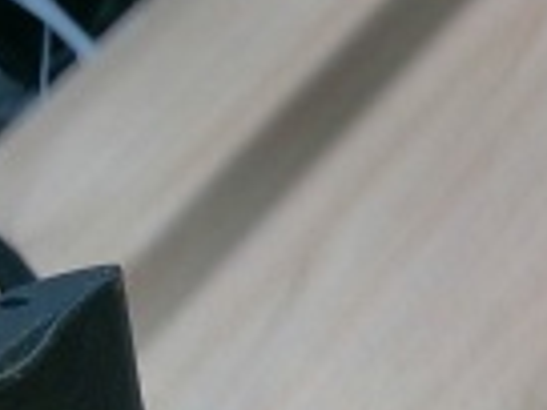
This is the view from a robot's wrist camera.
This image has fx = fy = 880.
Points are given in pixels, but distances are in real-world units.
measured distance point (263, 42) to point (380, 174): 12 centimeters
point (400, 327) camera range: 25 centimeters
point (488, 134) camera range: 28 centimeters
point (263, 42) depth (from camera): 40 centimeters
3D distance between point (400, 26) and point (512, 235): 13 centimeters
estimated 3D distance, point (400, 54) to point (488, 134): 7 centimeters
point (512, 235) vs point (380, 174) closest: Point (512, 235)
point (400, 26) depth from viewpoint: 35 centimeters
